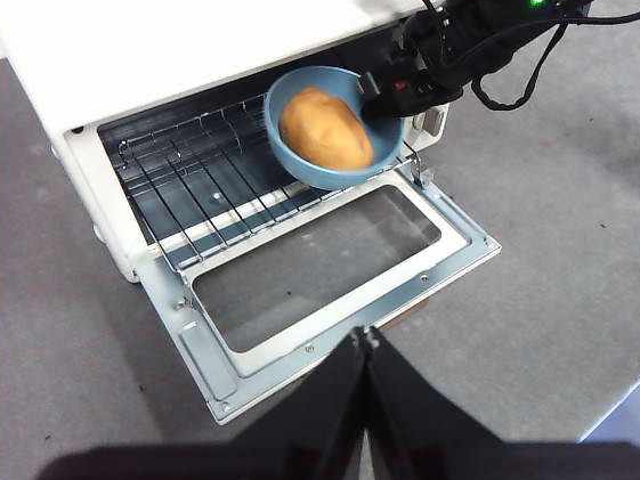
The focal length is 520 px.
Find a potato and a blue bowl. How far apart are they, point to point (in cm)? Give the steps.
Potato: at (322, 129), depth ≈ 44.5 cm
Blue bowl: at (339, 81), depth ≈ 47.4 cm
Offset across the image ≈ 5.2 cm
Depth offset = 47.4 - 44.5 = 2.9 cm
Distance = sqrt(offset across the image^2 + depth offset^2) = sqrt(5.2^2 + 2.9^2) = 6.0 cm
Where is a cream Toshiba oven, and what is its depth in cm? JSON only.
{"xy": [146, 66], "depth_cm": 35.7}
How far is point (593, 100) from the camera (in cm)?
70.5
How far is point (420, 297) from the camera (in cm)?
44.9
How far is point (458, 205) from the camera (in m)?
0.527
